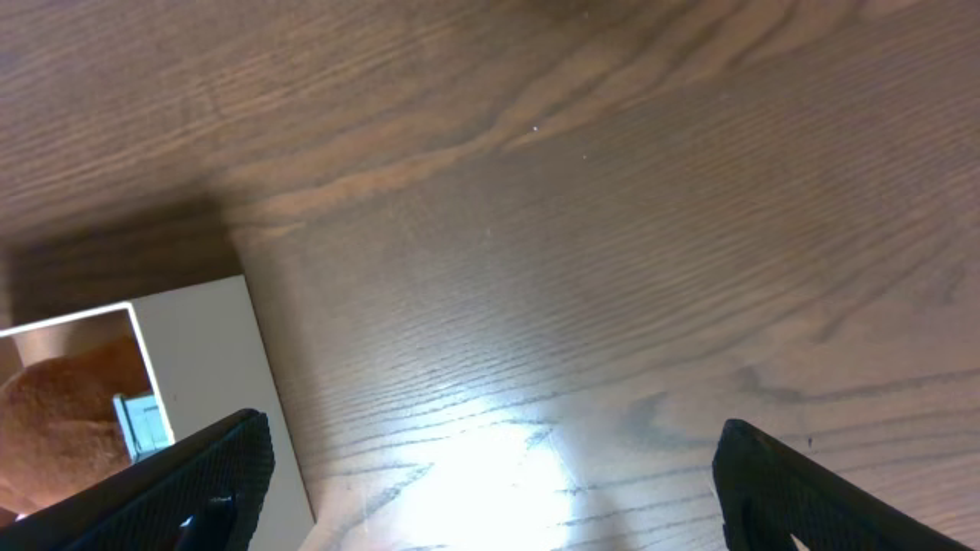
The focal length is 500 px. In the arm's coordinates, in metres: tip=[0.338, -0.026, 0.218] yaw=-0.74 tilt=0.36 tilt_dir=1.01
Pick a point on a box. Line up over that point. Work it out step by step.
Box: at (192, 323)
Where the gripper would land: (511, 300)
Gap right in the picture ≈ -0.186 m
Gap up in the picture ≈ -0.010 m
Picture right, in the arm's axes = (cos(yaw), sin(yaw)) = (cos(-0.74), sin(-0.74)) = (0.738, -0.674)
Picture up, in the arm's axes = (-sin(yaw), cos(yaw)) = (0.674, 0.738)
Move = gap right * picture right + gap up * picture up = -0.186 * (0.738, -0.674) + (-0.010) * (0.674, 0.738) = (-0.144, 0.118) m
New position = tip + move = (0.338, -0.026) + (-0.144, 0.118) = (0.194, 0.092) m
Distance to move = sqrt((-0.144)^2 + 0.118^2) = 0.186 m
Lined up to begin with (within 0.02 m)? 0.186 >= 0.02, so no
